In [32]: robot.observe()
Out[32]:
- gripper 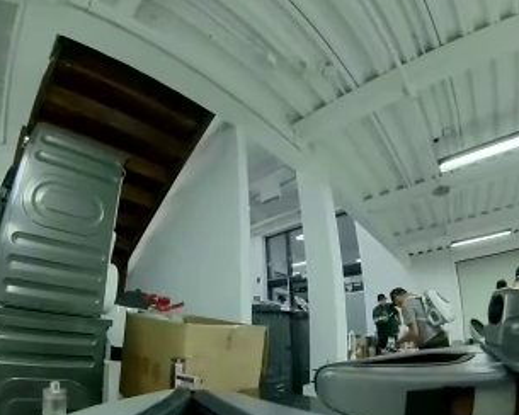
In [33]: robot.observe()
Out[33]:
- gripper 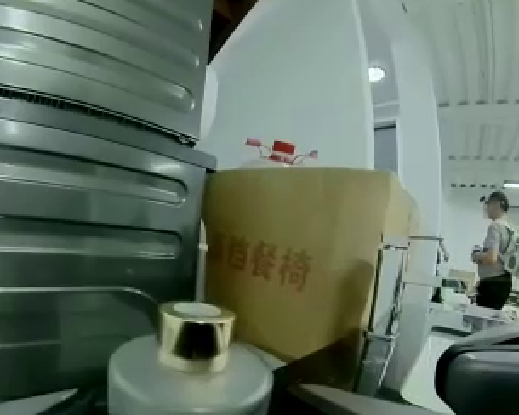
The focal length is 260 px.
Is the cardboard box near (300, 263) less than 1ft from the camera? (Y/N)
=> N
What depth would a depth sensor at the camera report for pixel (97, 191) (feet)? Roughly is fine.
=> ~1ft
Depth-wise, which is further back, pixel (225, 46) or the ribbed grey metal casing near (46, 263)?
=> Pixel (225, 46)
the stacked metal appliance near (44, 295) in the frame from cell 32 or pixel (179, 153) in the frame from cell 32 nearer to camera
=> The stacked metal appliance near (44, 295) in the frame from cell 32
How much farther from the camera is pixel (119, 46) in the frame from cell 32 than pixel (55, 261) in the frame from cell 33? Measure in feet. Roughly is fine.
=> 3ft
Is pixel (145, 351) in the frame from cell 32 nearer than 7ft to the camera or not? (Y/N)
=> Y
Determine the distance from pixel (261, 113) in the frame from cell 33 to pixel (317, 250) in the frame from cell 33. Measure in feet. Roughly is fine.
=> ~4ft
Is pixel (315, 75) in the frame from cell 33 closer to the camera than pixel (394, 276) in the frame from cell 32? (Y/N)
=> Y
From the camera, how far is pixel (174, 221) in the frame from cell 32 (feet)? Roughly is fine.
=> ~7ft
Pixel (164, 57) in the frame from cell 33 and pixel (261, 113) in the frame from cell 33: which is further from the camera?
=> Pixel (261, 113) in the frame from cell 33
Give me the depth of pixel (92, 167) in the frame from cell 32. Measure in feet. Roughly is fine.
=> ~3ft
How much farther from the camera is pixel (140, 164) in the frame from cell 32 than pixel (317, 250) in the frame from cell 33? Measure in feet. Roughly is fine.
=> 5ft
